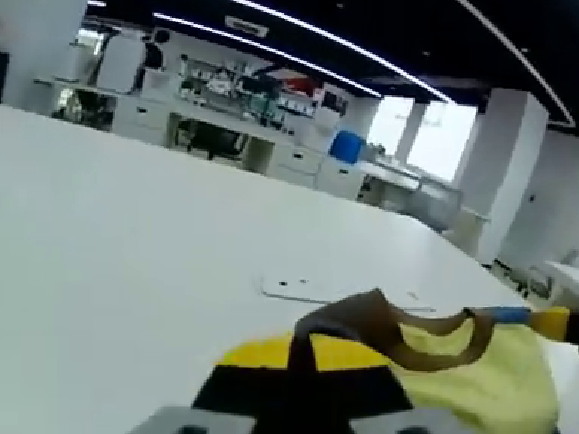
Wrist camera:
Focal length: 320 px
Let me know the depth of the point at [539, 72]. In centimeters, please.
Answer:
255.3 centimeters
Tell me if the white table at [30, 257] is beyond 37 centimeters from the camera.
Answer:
no
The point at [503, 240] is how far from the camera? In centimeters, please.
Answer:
369.8 centimeters
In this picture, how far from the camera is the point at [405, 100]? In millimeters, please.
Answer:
5242 millimeters
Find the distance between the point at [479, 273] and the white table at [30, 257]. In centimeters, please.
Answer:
90.7 centimeters
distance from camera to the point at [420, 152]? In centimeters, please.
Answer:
540.9 centimeters
